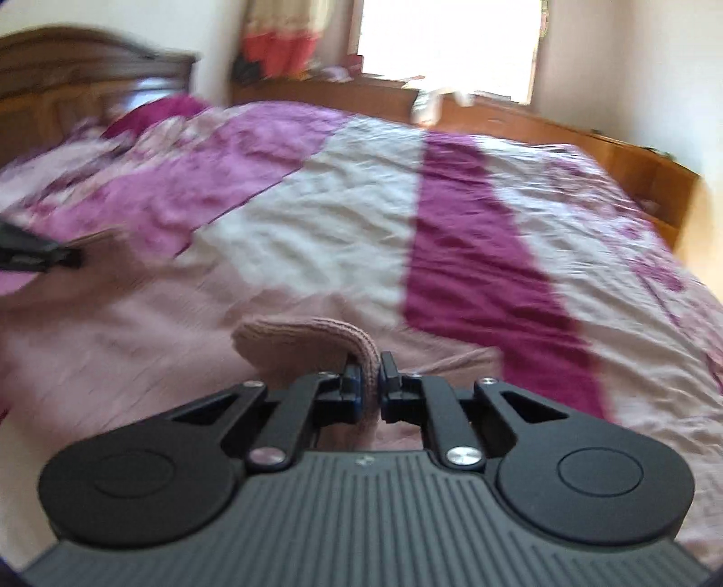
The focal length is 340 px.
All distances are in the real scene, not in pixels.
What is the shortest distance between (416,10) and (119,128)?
2.426 m

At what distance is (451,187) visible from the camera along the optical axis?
728 millimetres

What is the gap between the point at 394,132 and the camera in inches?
41.25

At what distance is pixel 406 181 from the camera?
0.731m

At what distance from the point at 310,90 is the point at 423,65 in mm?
969

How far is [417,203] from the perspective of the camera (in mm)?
608

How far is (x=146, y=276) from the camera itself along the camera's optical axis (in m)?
0.301

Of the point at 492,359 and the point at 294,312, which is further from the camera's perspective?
the point at 294,312

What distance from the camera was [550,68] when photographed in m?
2.009

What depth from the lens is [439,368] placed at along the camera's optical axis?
0.235 m

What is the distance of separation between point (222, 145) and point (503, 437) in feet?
3.600

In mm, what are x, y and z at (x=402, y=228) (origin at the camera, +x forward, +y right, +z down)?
(487, 52, -73)

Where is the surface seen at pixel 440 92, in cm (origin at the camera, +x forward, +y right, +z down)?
(192.3, 48.3, -121.3)

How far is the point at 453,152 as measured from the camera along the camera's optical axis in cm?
91.8

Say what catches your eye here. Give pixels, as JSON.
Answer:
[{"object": "headboard", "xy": [90, 77]}]

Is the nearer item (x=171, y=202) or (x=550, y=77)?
(x=171, y=202)

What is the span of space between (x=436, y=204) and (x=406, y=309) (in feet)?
1.170

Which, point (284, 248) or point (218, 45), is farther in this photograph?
point (218, 45)
